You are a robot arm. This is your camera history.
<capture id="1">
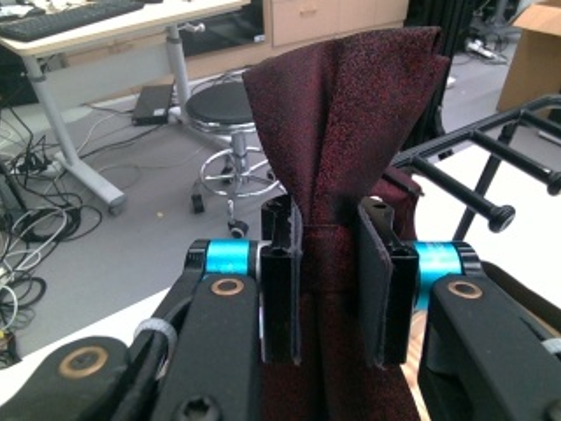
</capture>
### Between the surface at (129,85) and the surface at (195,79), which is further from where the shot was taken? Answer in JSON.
{"value": "surface at (195,79)"}

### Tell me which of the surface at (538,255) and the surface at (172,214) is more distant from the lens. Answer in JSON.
{"value": "surface at (172,214)"}

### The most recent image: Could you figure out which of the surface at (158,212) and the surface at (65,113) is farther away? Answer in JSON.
{"value": "surface at (65,113)"}

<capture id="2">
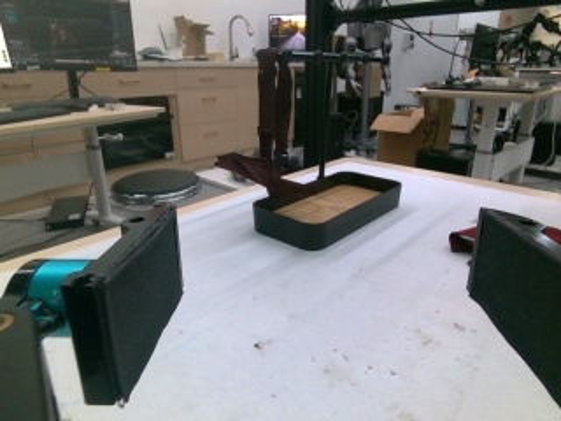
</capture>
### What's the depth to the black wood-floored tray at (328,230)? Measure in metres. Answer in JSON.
{"value_m": 0.39}

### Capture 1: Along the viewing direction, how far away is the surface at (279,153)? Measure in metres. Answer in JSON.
{"value_m": 0.10}

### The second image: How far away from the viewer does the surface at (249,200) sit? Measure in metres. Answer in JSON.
{"value_m": 0.53}

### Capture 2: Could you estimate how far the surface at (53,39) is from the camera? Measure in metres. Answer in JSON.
{"value_m": 1.61}

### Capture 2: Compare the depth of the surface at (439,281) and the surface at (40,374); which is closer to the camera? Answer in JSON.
{"value": "surface at (40,374)"}

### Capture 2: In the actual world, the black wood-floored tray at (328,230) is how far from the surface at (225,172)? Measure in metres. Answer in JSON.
{"value_m": 2.68}

